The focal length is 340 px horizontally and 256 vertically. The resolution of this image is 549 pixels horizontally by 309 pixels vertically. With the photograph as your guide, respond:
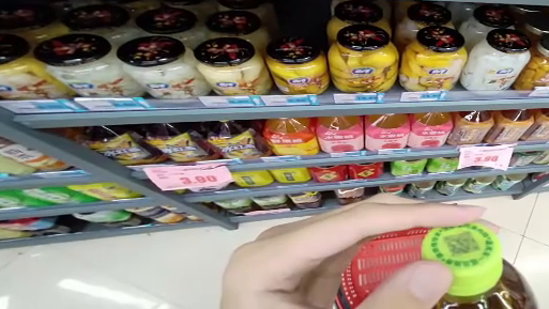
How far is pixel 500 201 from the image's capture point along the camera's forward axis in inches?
52.42

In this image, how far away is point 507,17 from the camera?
0.417 metres

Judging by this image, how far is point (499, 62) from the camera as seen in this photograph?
16.53 inches

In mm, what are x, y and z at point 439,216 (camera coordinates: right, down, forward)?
(59, 34, 125)

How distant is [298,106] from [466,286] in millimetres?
495

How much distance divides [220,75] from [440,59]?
0.310 meters

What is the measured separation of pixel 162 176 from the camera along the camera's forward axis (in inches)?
36.23

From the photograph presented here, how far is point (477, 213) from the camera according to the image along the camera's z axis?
0.400 ft

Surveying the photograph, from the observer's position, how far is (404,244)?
4.161 feet

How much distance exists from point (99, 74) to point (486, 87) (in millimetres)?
550

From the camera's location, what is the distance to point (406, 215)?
128mm

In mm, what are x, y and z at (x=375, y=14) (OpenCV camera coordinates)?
(130, -269, 466)

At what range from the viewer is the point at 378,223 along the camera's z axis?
0.432ft

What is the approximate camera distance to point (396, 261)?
4.207 feet

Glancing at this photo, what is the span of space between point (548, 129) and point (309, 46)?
59.6 cm

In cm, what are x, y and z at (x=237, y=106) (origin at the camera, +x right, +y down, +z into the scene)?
(-5.2, -9.8, 59.4)
